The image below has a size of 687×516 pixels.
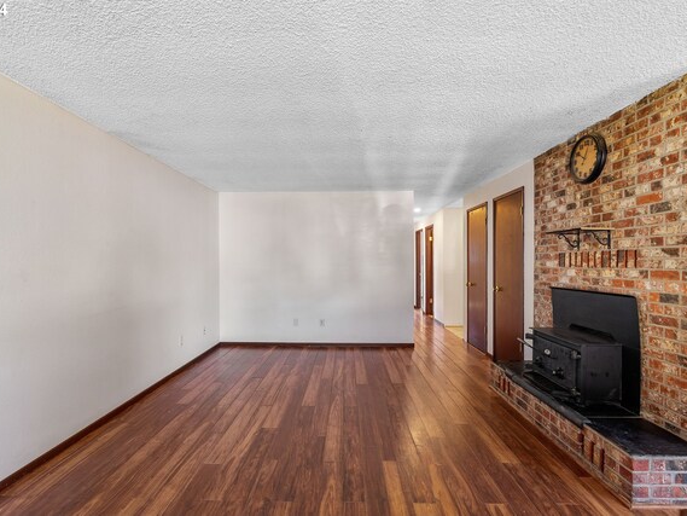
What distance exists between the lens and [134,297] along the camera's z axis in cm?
306

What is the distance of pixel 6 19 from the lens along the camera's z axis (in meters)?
1.44

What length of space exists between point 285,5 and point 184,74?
84 centimetres

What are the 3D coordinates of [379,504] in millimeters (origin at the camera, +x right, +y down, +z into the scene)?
(197, 1347, 1763)

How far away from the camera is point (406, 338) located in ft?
16.6

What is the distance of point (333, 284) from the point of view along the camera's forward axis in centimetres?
513

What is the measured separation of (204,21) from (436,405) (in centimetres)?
323

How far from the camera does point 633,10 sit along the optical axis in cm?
142

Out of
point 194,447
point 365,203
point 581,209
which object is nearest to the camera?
point 194,447

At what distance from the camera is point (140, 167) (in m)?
3.17

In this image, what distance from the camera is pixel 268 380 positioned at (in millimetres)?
3614

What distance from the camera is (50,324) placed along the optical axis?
218 centimetres

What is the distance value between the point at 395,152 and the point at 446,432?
2.54 m

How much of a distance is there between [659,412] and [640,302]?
0.70 meters

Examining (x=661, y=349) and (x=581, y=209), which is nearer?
(x=661, y=349)

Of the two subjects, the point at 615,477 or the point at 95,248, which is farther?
the point at 95,248

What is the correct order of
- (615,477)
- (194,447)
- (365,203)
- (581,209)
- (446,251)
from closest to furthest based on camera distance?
(615,477) → (194,447) → (581,209) → (365,203) → (446,251)

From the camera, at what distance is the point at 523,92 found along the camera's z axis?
2.09 meters

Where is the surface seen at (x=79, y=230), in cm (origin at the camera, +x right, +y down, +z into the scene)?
(-203, -21, 244)

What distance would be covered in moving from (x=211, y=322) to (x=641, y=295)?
4854 millimetres

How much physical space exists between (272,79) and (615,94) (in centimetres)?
222

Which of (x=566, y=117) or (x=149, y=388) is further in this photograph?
(x=149, y=388)

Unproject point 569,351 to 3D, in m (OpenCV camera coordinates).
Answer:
(1.67, 0.69, 2.41)
